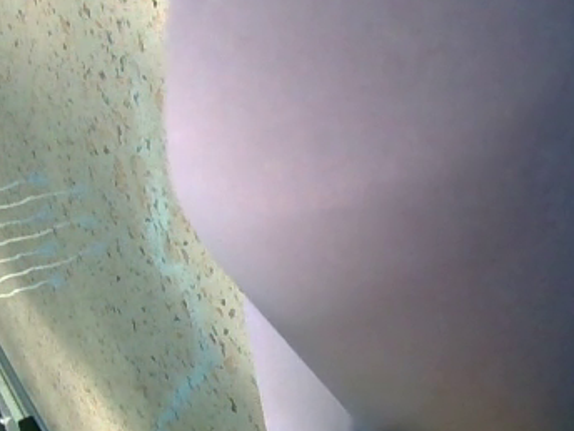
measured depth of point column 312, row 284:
3.6 inches
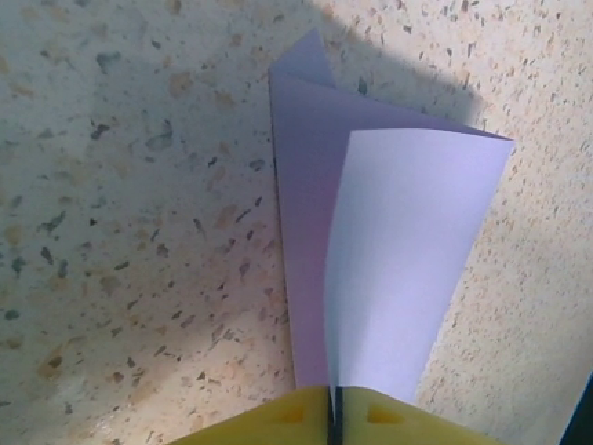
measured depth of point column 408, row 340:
6.7 inches
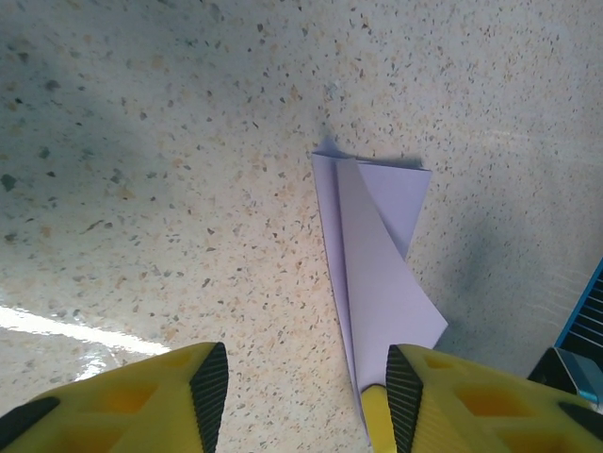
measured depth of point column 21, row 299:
4.3 inches
